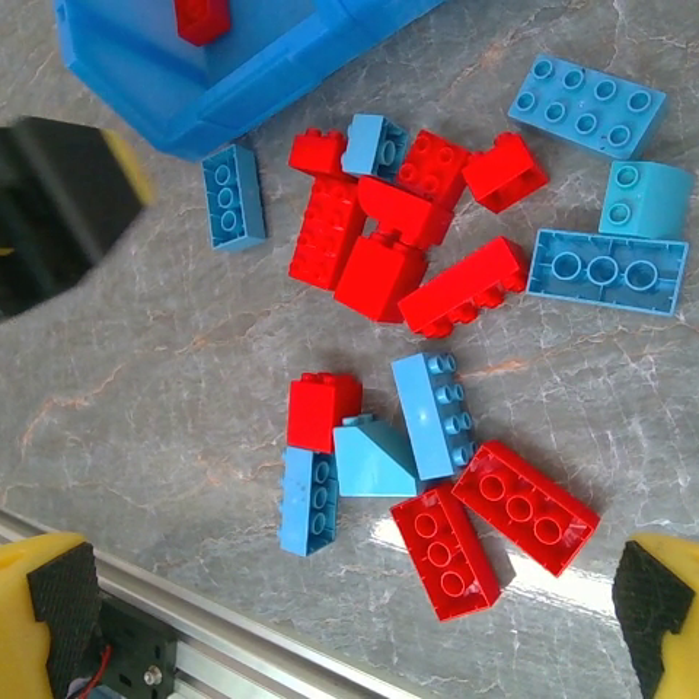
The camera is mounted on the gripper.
Is the light blue brick located at (x=439, y=421) on the right-hand or left-hand side of the outer blue brick located at (x=610, y=115) in this picture?
(a) right
(b) left
-> b
Which way, left or right, should the outer blue brick located at (x=610, y=115) be dragged across the image to reach the red lego located at (x=500, y=487)?
(a) right
(b) left
-> b
In the image, to move the outer blue brick located at (x=610, y=115) to the red lego located at (x=500, y=487), is the direction down or up?
(a) down
(b) up
-> a
After a forward step of 8.3 cm, would the gripper's fingertips sit beyond the outer blue brick located at (x=610, y=115)?
(a) Yes
(b) No
-> b
Image-space vertical direction needed to move the light blue brick located at (x=439, y=421) onto the outer blue brick located at (x=610, y=115): up or down?
(a) up
(b) down
-> a
